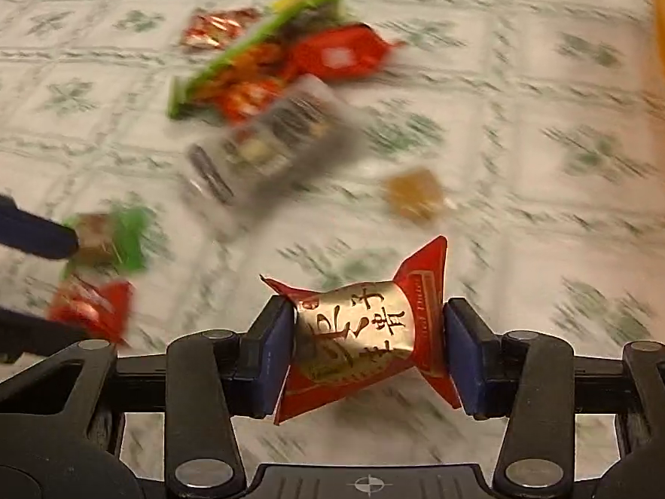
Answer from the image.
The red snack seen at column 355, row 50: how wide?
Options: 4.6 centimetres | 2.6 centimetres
2.6 centimetres
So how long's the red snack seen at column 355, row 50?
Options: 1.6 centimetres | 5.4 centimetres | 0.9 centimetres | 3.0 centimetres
5.4 centimetres
